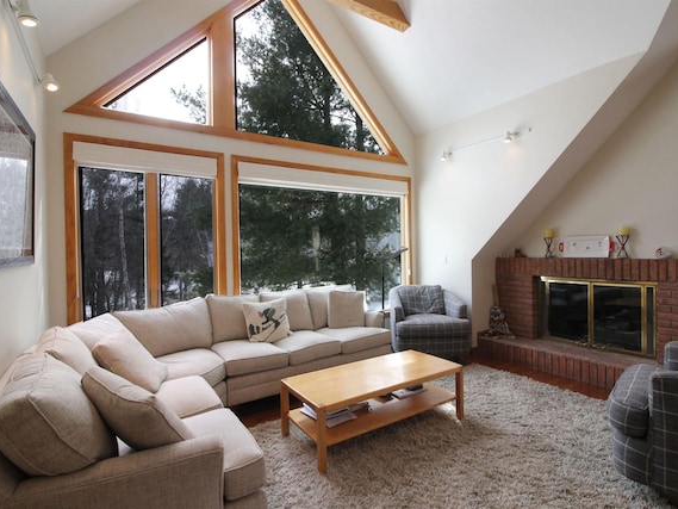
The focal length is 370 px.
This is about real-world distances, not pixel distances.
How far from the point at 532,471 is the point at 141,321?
2845 mm

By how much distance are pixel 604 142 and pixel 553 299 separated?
1726 mm

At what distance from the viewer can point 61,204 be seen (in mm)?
2957

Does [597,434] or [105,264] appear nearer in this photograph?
[597,434]

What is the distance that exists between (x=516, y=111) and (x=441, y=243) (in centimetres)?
170

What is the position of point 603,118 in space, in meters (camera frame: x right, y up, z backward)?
(2.44, 1.25, -3.43)

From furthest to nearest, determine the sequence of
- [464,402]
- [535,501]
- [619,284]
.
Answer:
1. [619,284]
2. [464,402]
3. [535,501]

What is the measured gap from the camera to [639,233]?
355 centimetres

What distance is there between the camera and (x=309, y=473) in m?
2.11

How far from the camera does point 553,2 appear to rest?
3018mm

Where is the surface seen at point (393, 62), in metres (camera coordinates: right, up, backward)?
(0.65, 2.27, -4.39)

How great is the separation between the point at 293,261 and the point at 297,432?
78.4 inches

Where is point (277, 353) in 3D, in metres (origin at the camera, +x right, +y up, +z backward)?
(-0.50, -0.80, -3.02)

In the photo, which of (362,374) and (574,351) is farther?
(574,351)

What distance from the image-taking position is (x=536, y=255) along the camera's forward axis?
171 inches

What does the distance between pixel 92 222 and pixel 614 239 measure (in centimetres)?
487

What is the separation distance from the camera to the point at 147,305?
3353mm

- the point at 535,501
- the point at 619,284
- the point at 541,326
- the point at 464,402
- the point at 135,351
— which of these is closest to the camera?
the point at 535,501

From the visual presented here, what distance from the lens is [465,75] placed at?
399 cm

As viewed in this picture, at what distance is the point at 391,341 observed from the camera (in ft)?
13.5

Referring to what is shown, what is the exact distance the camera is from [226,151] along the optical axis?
3.69 m

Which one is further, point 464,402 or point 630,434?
point 464,402

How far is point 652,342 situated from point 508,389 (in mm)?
1509
